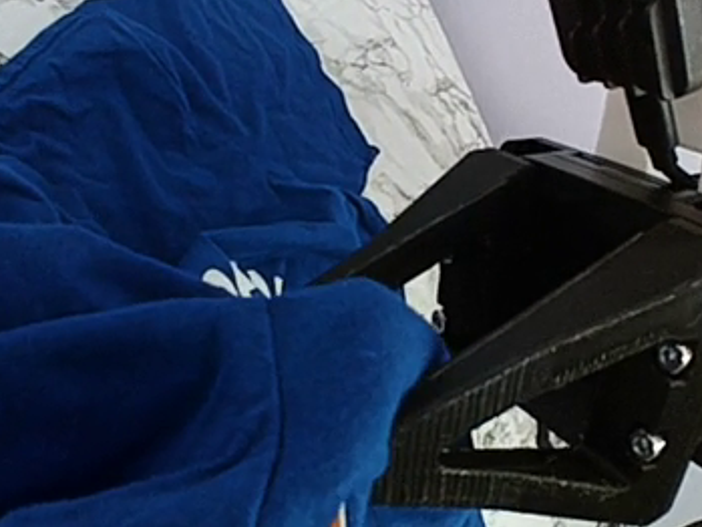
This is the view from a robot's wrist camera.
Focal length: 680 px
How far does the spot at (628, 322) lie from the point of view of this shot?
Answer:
Maybe 4.3 inches.
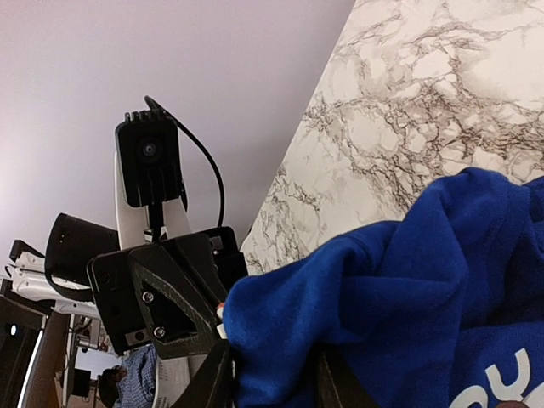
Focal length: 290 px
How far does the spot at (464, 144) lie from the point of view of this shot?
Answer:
Maybe 8.6 inches.
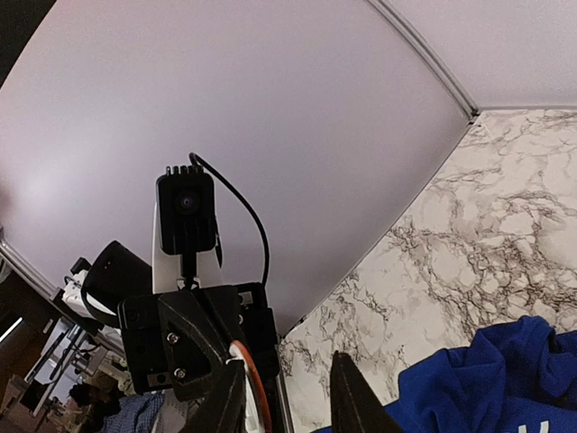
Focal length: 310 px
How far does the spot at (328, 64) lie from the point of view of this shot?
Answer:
Maybe 23.5 inches.
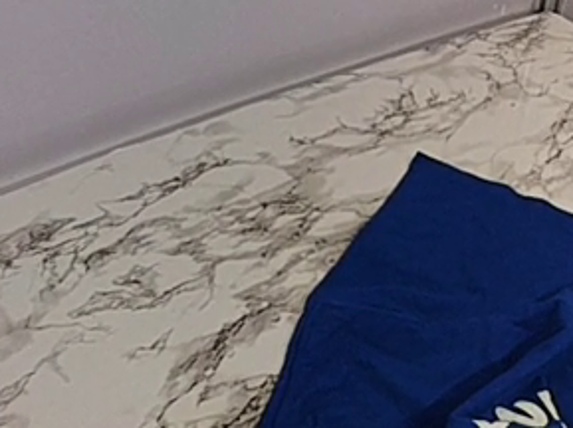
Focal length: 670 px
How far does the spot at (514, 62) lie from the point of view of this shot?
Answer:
Maybe 28.2 inches.
